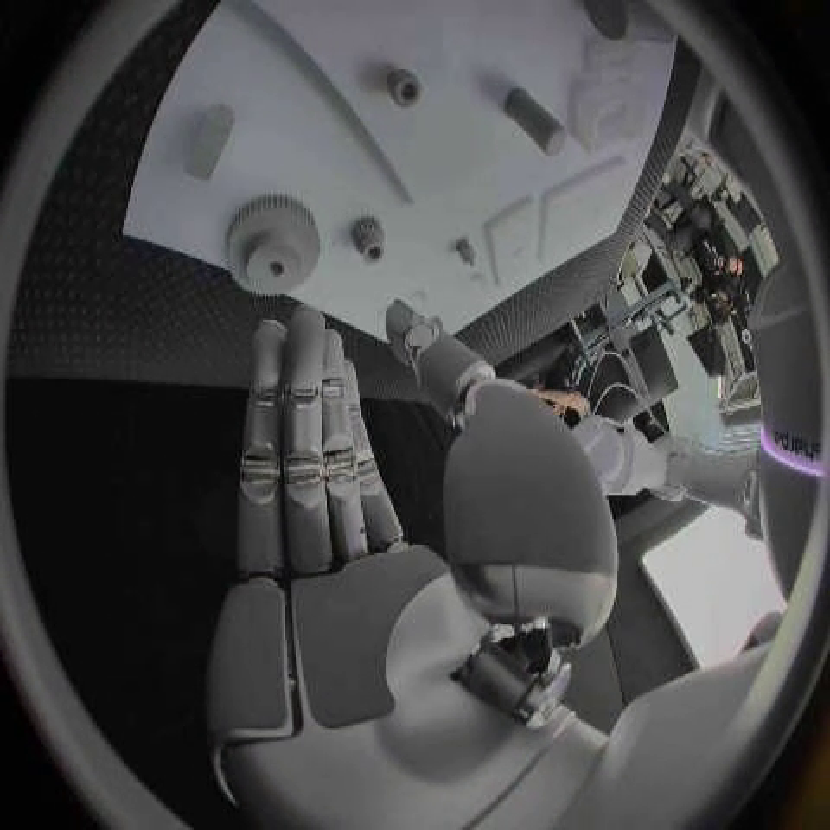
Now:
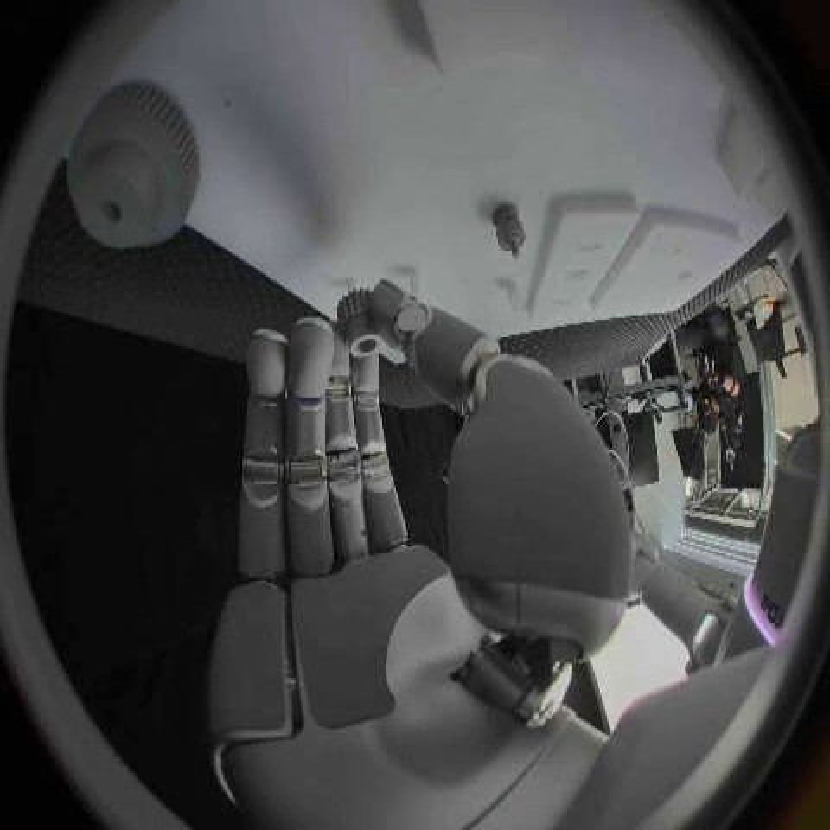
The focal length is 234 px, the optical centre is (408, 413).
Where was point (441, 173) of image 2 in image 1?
[426, 242]
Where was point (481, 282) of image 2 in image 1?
[462, 282]
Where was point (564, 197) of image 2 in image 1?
[490, 221]
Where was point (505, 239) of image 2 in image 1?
[465, 258]
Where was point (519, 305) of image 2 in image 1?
[491, 284]
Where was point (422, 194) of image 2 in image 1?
[419, 253]
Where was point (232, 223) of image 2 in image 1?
[324, 296]
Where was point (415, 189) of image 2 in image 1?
[416, 253]
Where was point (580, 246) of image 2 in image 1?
[510, 238]
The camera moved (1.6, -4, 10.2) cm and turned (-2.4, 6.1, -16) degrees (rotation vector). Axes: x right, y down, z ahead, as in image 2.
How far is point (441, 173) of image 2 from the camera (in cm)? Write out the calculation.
Match in image 1: (426, 242)
Lens distortion: too large to triangulate
Depth: about 7.8 cm
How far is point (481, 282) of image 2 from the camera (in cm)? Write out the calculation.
Match in image 1: (462, 282)
Lens distortion: too large to triangulate
Depth: about 15.5 cm
